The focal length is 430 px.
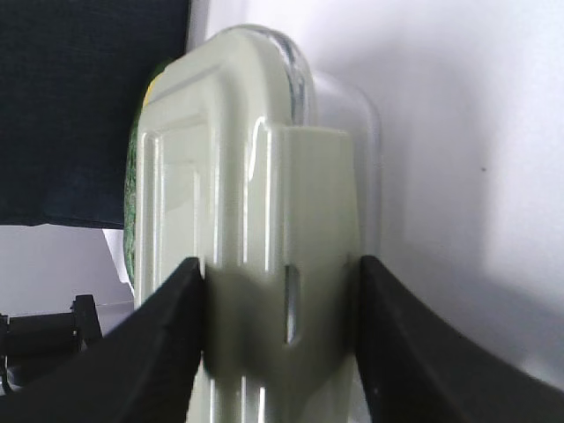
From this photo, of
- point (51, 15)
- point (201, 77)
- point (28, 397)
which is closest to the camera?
point (28, 397)

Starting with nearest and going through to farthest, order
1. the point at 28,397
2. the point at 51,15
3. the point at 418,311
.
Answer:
the point at 28,397, the point at 418,311, the point at 51,15

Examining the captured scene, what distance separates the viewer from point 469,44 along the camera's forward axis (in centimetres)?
12.2

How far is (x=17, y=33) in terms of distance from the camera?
0.280 meters

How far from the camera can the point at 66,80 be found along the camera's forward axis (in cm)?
30.4

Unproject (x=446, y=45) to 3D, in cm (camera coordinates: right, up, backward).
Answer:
(4.8, 4.4, -12.9)

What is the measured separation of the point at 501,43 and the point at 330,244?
0.229 feet

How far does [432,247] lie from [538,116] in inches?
1.82

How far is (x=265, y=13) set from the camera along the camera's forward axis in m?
0.228

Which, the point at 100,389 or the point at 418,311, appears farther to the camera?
the point at 418,311

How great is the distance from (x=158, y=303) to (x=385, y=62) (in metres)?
0.110

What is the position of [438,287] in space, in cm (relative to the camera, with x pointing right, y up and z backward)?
(4.6, -2.8, -13.0)

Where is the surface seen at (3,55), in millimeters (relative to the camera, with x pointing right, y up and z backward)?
(-180, 90, -278)

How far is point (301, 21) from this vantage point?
0.197 metres

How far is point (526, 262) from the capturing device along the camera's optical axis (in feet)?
0.354

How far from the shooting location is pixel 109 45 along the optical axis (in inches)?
12.41

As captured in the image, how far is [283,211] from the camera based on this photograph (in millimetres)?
95

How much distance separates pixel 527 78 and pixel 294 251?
7.2 centimetres

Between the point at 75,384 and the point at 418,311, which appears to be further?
the point at 418,311

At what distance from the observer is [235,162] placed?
104 mm

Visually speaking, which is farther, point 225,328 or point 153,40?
point 153,40

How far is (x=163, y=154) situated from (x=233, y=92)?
0.171ft

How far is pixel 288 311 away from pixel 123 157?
0.288 meters
